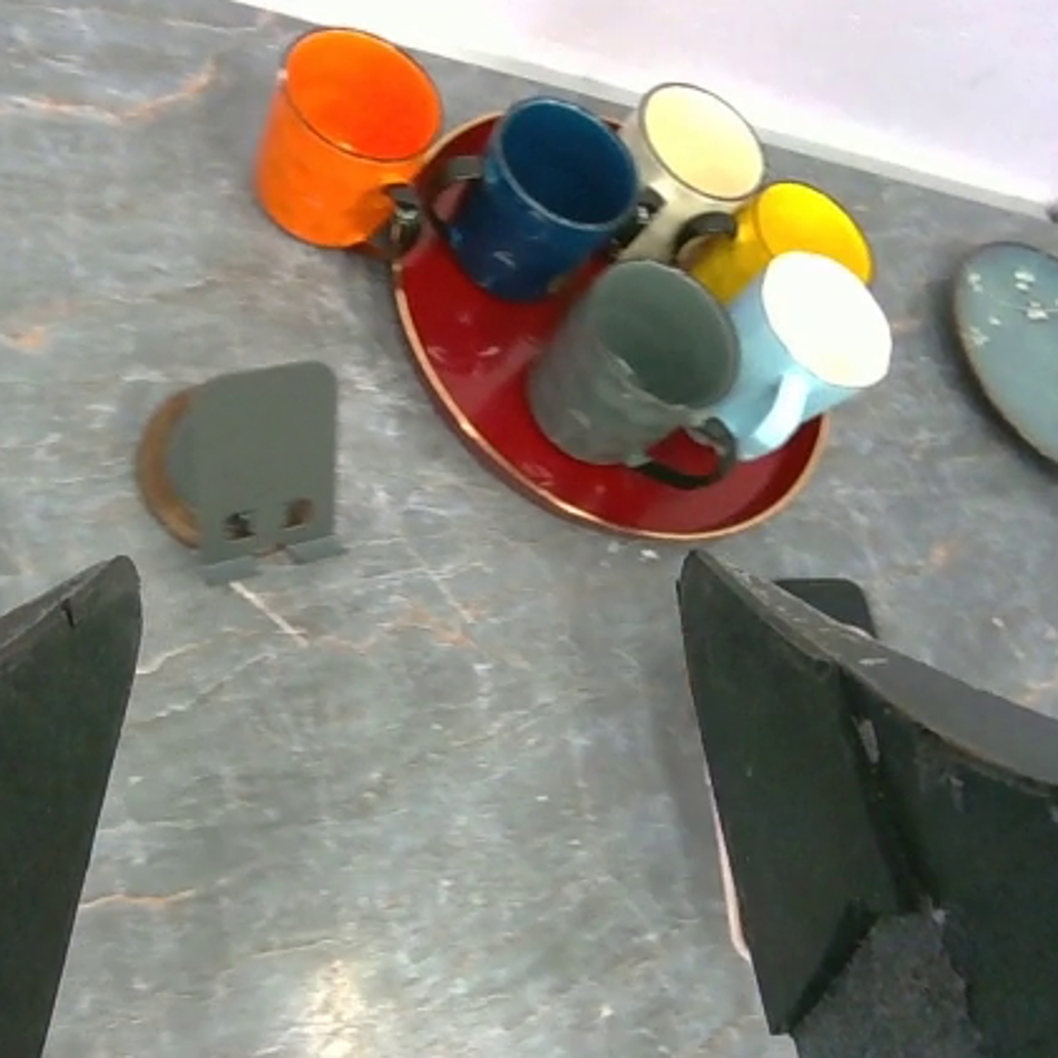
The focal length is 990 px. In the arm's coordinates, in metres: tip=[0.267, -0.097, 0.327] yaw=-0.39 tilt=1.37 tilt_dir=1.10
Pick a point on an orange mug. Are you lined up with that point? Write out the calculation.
Orange mug: pixel (353, 116)
Spot straight below the gripper: (143, 829)
Gap right in the image ≈ 0.062 m
Gap up in the image ≈ 0.368 m
Image right, in the arm's axes = (cos(yaw), sin(yaw)) = (cos(-0.39), sin(-0.39)) = (0.925, -0.380)
Image up, in the arm's axes = (-sin(yaw), cos(yaw)) = (0.380, 0.925)
Move = gap right × image right + gap up × image up = 0.062 × (0.925, -0.380) + 0.368 × (0.380, 0.925) = (0.197, 0.317) m
Target = tip + move = (0.267, -0.097) + (0.197, 0.317) = (0.464, 0.220) m
Distance to move = √(0.197² + 0.317²) = 0.373 m
Lined up (within 0.02 m)? 0.373 ≥ 0.02, so no
